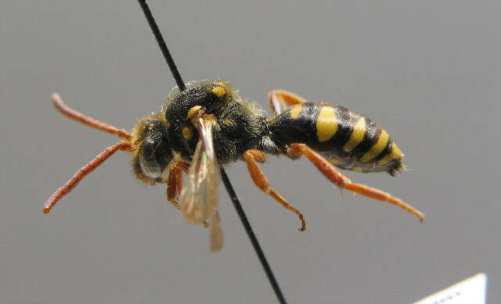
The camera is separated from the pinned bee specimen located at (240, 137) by 1.2 inches.
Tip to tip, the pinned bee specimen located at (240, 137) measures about 0.5 inches.
